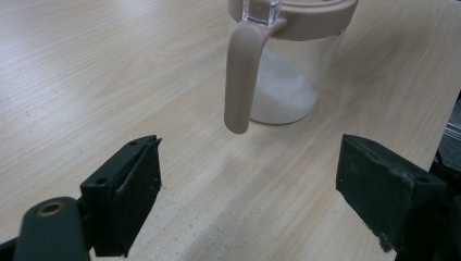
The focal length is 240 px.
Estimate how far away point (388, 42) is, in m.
0.28
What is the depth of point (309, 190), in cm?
15.6
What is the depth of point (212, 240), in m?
0.14
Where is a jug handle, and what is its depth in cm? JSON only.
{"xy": [250, 35], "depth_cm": 11.3}
